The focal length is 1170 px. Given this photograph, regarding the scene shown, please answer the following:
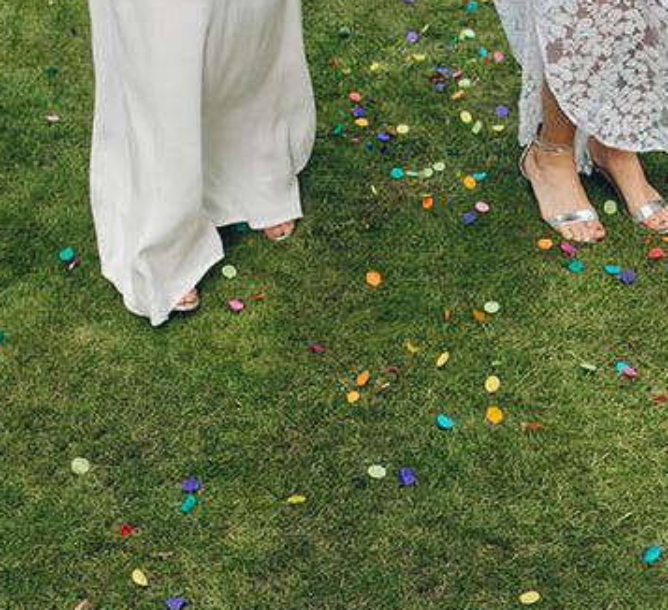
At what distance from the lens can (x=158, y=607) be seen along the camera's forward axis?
2.40 metres

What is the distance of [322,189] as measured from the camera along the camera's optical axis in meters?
3.57

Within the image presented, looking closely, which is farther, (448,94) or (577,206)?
(448,94)

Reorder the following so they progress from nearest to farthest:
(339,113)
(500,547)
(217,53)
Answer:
(500,547) → (217,53) → (339,113)

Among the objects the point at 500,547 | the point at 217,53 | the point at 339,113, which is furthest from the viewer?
the point at 339,113

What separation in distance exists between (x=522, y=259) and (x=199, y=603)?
1420mm

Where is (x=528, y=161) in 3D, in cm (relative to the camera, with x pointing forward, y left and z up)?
(353, -58, 42)

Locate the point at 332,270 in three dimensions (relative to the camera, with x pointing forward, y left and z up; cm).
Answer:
(328, 1, 9)

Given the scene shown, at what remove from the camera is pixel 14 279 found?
3289 mm

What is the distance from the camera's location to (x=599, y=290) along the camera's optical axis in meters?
3.16

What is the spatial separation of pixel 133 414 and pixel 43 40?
209 cm

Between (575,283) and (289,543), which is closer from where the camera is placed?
(289,543)

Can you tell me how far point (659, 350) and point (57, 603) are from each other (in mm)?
1597

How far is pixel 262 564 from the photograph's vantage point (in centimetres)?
247

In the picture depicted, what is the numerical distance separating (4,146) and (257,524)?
186cm

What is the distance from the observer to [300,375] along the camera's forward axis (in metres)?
2.94

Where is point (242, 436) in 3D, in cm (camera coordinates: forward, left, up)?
(278, 22, -32)

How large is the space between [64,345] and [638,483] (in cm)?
150

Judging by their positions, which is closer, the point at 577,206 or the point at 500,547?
the point at 500,547

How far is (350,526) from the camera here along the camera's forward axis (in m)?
2.54

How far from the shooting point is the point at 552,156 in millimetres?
3442

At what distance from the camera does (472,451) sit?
8.88ft

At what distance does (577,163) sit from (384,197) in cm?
58
